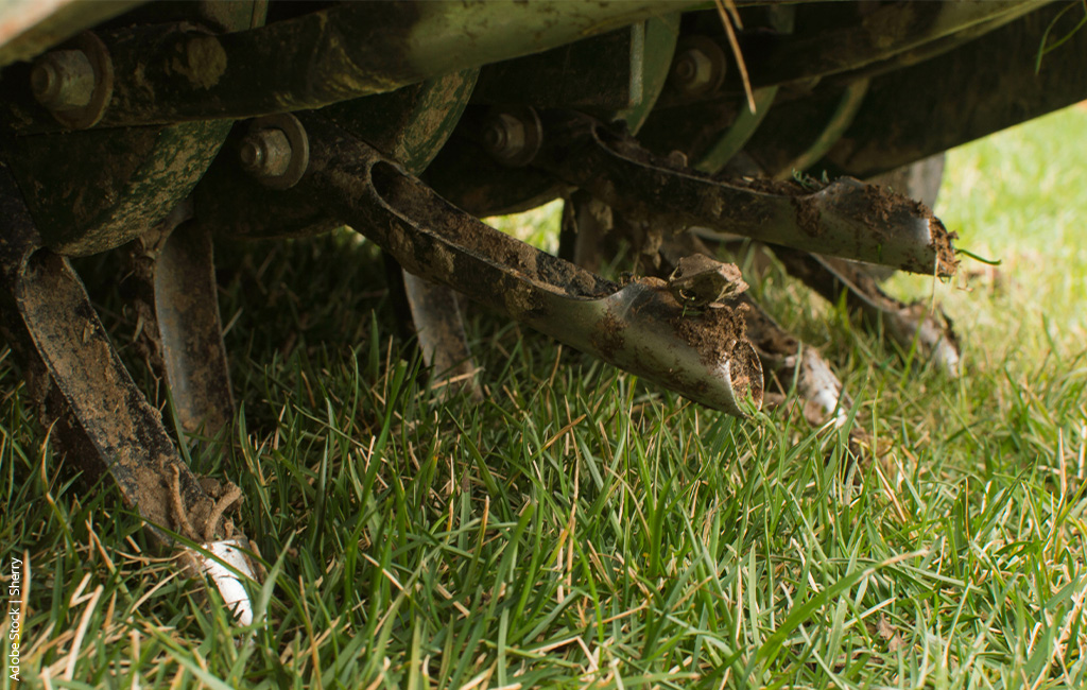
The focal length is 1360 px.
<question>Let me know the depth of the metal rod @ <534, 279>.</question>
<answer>51.8 cm.</answer>
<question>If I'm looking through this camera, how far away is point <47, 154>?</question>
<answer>55.2 cm.</answer>
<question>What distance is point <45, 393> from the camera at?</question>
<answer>55.9 cm.</answer>
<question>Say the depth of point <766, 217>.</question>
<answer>60.5 cm.</answer>
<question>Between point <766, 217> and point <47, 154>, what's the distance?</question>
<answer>30.7 cm.</answer>
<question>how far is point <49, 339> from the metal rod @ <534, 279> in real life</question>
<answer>20.7 cm.</answer>
